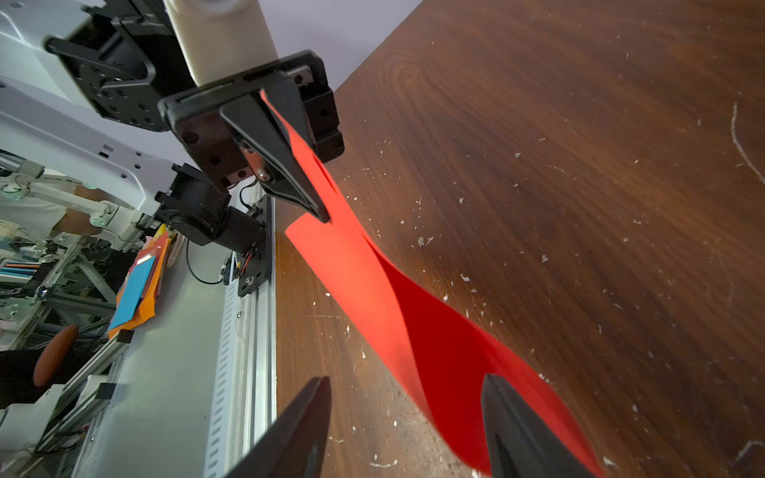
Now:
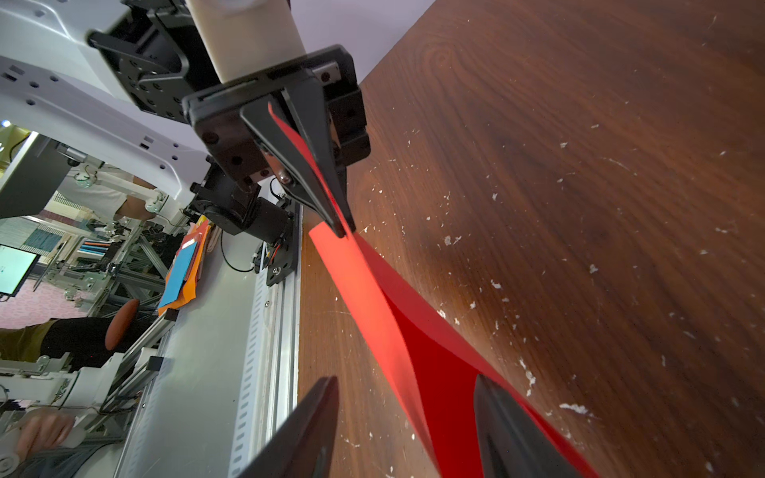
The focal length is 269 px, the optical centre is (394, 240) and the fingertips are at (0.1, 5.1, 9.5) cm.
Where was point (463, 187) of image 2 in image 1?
[433, 193]
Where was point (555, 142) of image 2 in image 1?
[510, 152]
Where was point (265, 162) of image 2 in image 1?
[244, 161]
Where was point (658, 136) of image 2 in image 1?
[590, 148]
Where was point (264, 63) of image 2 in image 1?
[239, 66]
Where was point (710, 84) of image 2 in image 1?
[626, 107]
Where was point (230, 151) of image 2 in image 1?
[209, 151]
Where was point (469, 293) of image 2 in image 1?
[441, 287]
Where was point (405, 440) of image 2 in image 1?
[387, 428]
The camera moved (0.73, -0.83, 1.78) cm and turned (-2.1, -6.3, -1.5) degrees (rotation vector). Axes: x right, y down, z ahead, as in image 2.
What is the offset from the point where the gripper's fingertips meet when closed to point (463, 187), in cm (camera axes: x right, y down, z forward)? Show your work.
In image 1: (433, 193)
Lens distortion: small
Corrected for the turn = (433, 193) rotated by (2.1, 6.3, 1.5) degrees = (466, 183)
Shift in y = 183 - 187 = -4 px, too small to triangulate
Depth ~ 27.1 cm
Right of the camera ~ 6.9 cm
Down from the camera ~ -5.0 cm
Offset = (right, down, depth) - fingertips = (6.9, -5.0, 27.1) - (0.1, 5.1, 9.5) = (6.8, -10.1, 17.6) cm
Between the fingers? no
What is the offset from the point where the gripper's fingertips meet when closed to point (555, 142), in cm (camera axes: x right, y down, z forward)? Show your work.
In image 1: (510, 152)
Lens distortion: small
Corrected for the turn = (510, 152) rotated by (2.1, 6.3, 1.5) degrees = (551, 139)
Shift in x = 551 - 555 = -4 px, too small to triangulate
Depth ~ 22.7 cm
Right of the camera ~ 13.5 cm
Down from the camera ~ -7.8 cm
Offset = (right, down, depth) - fingertips = (13.5, -7.8, 22.7) - (0.1, 5.1, 9.5) = (13.4, -12.9, 13.2) cm
Between the fingers? no
